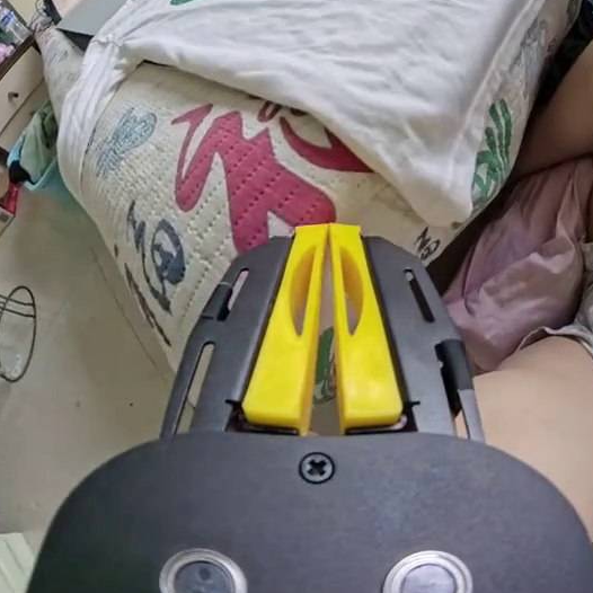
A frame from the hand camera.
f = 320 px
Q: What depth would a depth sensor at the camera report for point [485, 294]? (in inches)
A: 17 inches
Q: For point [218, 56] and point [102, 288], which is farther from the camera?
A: Point [102, 288]
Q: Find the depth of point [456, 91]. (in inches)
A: 7 inches
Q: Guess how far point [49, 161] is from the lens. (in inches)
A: 31 inches
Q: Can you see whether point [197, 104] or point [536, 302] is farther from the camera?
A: Point [536, 302]
